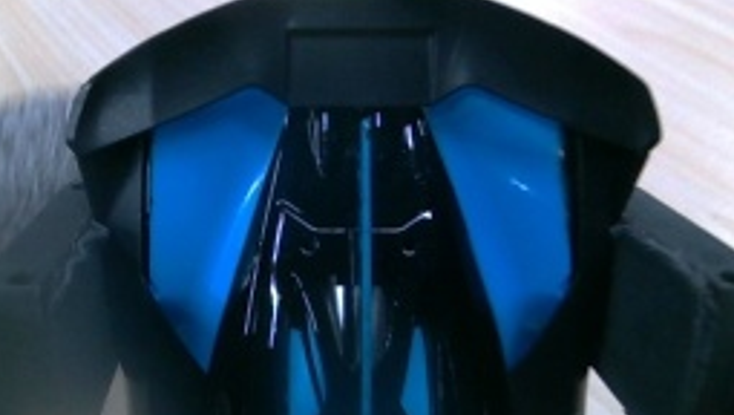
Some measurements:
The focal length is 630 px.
How far apart are the spot at x=182, y=292 and the spot at x=626, y=142 in real space, point to point?
a) 3.4 inches
b) 1.4 inches
c) 2.2 inches
d) 0.9 inches
Answer: c
Checking: how far is the spot at x=202, y=180 from the spot at x=401, y=119?
Answer: 1.0 inches.
Looking at this photo, what's the depth of the spot at x=479, y=162?
a) 1.4 inches
b) 3.0 inches
c) 6.5 inches
d) 0.6 inches
Answer: b
